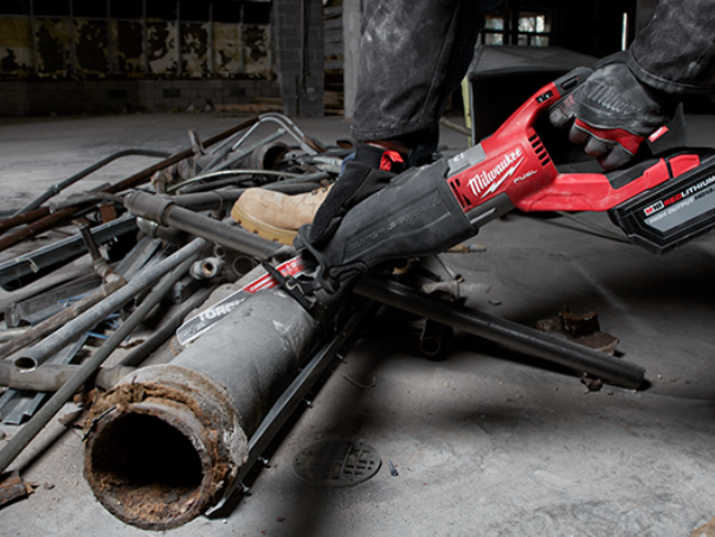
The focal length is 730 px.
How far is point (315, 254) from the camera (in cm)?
84.5
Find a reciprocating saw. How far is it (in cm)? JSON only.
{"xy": [529, 184], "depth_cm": 77.7}
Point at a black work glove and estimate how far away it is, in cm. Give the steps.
Location: (612, 113)
Edges: (551, 109), (674, 115)
Size in pixels = √((674 − 551)² + (115 − 109)²) = 123 px
True size ≈ 11.7 cm
Depth = focal length × true size / size in pixels = 730 × 11.7 / 123 = 69.4 cm
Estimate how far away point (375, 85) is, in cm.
89.5
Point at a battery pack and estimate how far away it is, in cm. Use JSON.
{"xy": [684, 205], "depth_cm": 72.5}
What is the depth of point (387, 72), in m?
0.89
